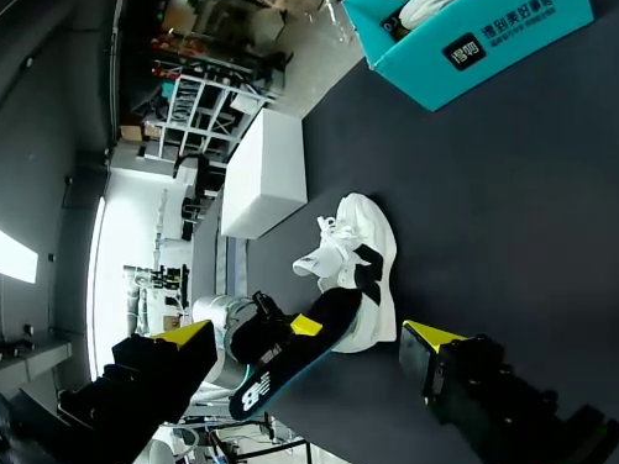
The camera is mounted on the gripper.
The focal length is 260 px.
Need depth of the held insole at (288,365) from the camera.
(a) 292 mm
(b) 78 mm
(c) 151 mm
(a)
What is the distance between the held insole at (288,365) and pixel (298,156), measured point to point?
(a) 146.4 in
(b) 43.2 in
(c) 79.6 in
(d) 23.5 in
(d)
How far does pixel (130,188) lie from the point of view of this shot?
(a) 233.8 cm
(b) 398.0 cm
(b)
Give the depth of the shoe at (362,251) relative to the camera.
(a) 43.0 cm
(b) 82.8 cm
(a)
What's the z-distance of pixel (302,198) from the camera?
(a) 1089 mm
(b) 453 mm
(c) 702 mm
(c)
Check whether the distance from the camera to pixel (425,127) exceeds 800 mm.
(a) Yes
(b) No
(b)
